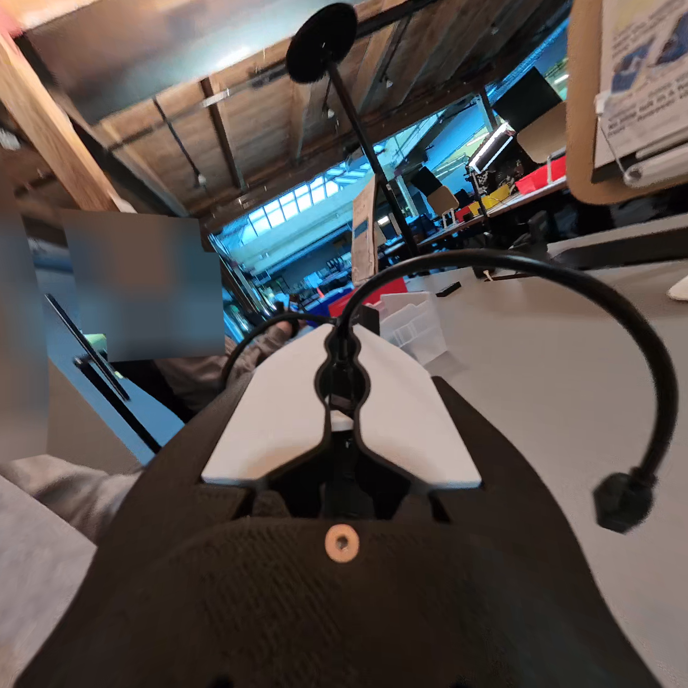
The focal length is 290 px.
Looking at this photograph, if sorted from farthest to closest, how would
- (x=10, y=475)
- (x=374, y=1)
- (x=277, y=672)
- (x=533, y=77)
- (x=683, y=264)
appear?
1. (x=374, y=1)
2. (x=533, y=77)
3. (x=683, y=264)
4. (x=10, y=475)
5. (x=277, y=672)

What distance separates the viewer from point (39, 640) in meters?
0.209

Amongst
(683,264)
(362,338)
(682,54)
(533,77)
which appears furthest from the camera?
(533,77)

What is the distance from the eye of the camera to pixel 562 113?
147.9 centimetres

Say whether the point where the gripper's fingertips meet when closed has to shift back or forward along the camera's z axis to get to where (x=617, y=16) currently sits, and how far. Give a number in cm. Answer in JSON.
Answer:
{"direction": "forward", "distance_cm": 11.6}

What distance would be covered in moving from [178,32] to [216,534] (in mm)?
2787

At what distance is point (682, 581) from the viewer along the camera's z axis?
0.133m

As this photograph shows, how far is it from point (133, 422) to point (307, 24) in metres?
1.789

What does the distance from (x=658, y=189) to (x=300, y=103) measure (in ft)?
17.550

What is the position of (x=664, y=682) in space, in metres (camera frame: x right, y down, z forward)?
(0.125, 0.132, 0.113)

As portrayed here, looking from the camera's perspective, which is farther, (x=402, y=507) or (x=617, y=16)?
(x=617, y=16)

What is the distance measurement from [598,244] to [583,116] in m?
0.320

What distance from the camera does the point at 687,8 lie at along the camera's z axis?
220 mm

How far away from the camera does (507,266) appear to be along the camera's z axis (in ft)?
0.266

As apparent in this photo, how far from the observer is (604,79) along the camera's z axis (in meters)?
0.276

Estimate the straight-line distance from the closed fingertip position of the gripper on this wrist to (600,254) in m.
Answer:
0.573

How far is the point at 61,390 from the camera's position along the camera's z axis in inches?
131.81

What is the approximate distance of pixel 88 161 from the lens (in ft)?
5.334

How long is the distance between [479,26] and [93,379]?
24.360 ft

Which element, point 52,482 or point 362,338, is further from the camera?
point 52,482

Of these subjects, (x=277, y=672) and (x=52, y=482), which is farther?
(x=52, y=482)

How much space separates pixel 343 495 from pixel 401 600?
0.188m

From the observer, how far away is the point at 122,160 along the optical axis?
3.266 m

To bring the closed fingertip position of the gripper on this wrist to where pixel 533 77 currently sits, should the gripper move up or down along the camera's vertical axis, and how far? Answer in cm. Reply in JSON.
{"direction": "up", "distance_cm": 131.0}

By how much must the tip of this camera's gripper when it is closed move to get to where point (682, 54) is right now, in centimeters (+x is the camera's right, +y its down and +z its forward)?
(26.3, -21.8, 7.9)

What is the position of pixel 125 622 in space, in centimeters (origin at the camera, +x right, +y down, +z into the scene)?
(-3.1, 4.0, 4.1)

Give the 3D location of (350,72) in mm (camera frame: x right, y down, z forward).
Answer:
(100, -4315, 4594)
